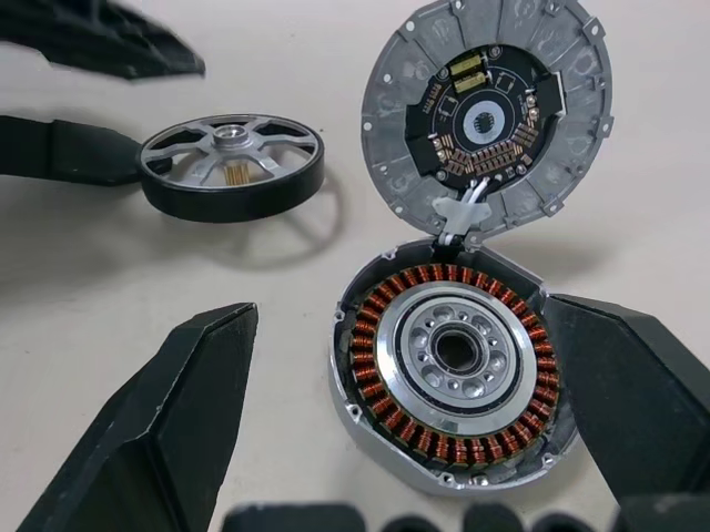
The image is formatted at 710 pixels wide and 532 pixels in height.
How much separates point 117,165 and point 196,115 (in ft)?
0.218

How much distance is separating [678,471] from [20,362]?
8.40 inches

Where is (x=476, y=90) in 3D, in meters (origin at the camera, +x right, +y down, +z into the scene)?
(0.046, -0.063, 0.156)

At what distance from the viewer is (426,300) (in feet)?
0.561

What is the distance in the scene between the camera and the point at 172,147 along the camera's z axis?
0.204 metres

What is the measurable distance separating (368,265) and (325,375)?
0.163ft

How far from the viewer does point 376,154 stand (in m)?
0.160

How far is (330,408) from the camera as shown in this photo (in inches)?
6.81

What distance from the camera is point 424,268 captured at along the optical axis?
0.179 m

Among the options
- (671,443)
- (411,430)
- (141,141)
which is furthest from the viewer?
(141,141)

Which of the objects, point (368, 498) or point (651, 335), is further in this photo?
point (368, 498)

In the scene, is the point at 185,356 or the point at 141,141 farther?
the point at 141,141

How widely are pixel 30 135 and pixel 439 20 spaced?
0.189m

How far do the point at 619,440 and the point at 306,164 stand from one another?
156 mm

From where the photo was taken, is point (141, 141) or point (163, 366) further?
point (141, 141)

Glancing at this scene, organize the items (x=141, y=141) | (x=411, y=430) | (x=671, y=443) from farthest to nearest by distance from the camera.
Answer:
1. (x=141, y=141)
2. (x=411, y=430)
3. (x=671, y=443)

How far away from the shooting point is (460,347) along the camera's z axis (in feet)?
0.541

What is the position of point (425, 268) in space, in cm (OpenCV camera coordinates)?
(3.1, 0.1, 18.0)

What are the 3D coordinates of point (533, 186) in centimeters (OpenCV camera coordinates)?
(7.3, -3.2, 17.3)

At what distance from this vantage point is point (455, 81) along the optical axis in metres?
0.154

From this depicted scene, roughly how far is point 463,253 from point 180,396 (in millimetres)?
139

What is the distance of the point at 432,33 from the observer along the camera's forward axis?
0.467ft

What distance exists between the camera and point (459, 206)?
0.565 feet
